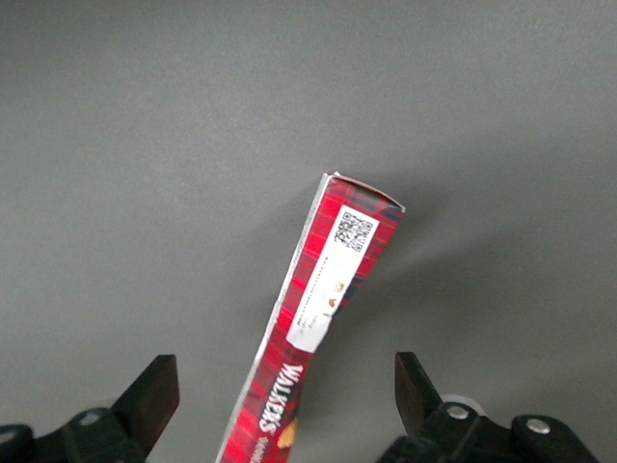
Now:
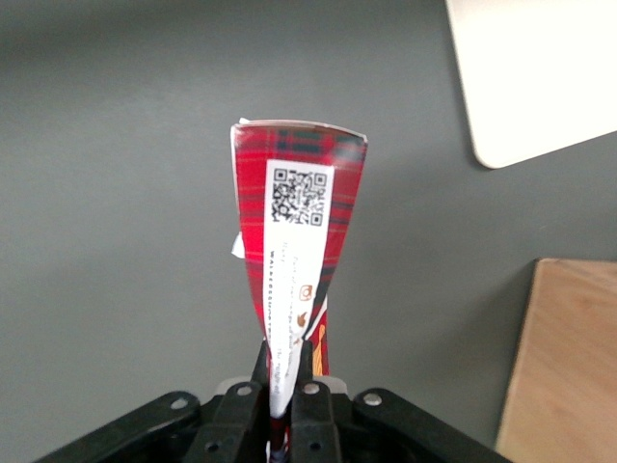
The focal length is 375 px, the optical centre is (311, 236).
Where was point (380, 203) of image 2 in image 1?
[556, 196]
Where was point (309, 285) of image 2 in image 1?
moved
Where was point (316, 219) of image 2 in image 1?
moved
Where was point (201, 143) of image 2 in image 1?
[217, 118]
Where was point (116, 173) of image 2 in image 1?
[79, 187]
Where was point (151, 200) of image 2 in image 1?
[141, 228]
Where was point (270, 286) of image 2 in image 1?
moved
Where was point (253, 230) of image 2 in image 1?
moved
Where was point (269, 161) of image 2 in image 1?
moved
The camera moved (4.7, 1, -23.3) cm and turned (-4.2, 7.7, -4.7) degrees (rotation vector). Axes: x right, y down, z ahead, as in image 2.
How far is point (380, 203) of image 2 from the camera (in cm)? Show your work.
Same point in image 1: (556, 196)
Lens distortion: small
Corrected for the turn = (556, 196) rotated by (4.2, -7.7, 4.7) degrees = (494, 189)
Disparity in x = 494 − 380 = 114 px
Pixels from centre = 494 − 311 = 183 px
Depth = (focal length × move right − pixels from centre × move ahead) / disparity = (375 × 4.7 − 183 × (-23.3)) / 114 = (1762.5 − (-4263.9)) / 114 = 6026.4 / 114 = 52.9 cm
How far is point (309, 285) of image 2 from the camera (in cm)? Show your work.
Same point in image 1: it moved, so can't triangulate
Depth ≈ 12.0 cm
